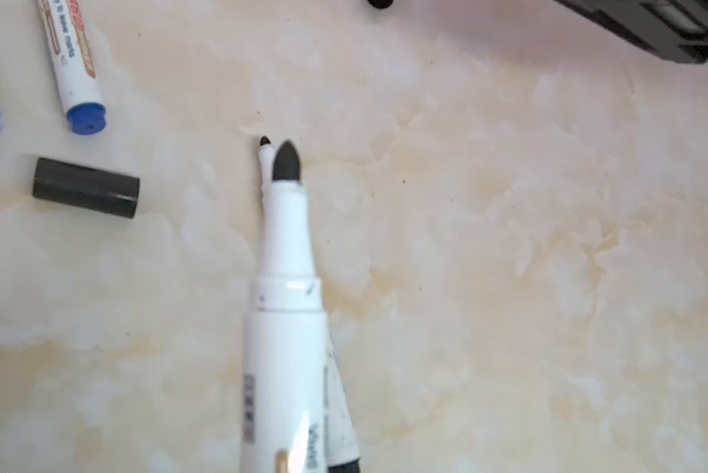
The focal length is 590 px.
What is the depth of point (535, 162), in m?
0.305
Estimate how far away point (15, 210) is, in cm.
19.7
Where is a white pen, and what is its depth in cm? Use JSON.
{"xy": [273, 359], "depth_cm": 8.3}
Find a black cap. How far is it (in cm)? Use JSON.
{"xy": [69, 184], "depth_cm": 19.5}
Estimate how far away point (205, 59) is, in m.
0.242
